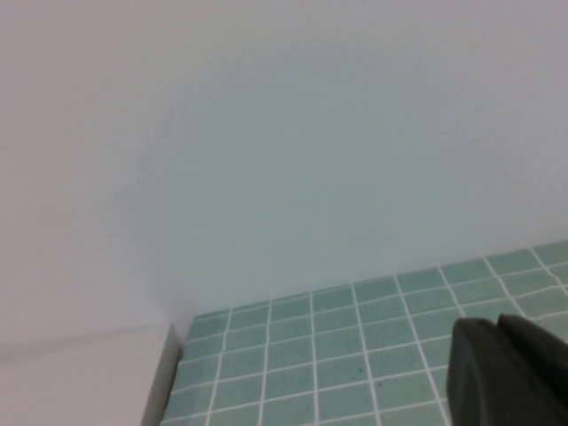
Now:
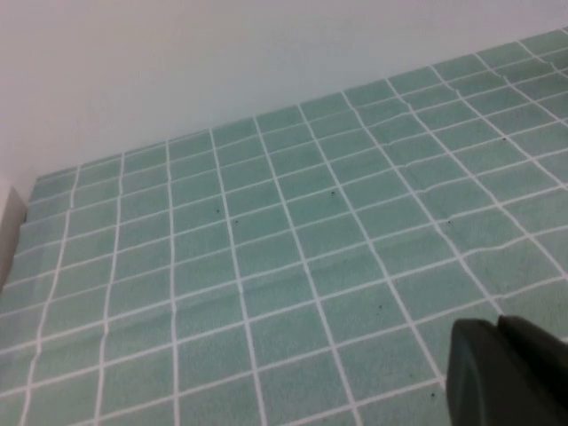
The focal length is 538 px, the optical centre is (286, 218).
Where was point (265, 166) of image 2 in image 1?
[407, 326]
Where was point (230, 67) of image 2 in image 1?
[375, 229]
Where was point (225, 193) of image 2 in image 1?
[367, 350]
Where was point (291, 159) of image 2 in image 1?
[433, 321]
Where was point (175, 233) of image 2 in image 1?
[318, 387]
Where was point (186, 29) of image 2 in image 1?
[339, 197]
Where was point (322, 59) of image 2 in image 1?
[464, 225]
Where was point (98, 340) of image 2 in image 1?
out of view
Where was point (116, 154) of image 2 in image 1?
[264, 301]
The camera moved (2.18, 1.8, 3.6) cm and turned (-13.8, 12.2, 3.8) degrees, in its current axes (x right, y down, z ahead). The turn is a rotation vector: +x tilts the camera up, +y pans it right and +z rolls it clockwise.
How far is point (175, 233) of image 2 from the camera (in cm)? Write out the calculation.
Match in image 1: (318, 387)
Lens distortion: small
Corrected for the turn = (318, 387) rotated by (13.8, -12.2, -3.8) degrees = (210, 254)
Disparity in x = 210 − 175 = 35 px
Pixels from centre = 210 − 286 = -76 px
Depth = (focal length × move right − pixels from centre × move ahead) ÷ disparity = (538 × 2.18 − (-76) × 3.6) ÷ 35 = (1172.84 − (-273.6)) ÷ 35 = 1446.44 ÷ 35 = 41.3 cm
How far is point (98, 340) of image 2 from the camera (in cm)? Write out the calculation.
Match in image 1: out of view, so can't triangulate
Depth by eye ≈ 35.1 cm
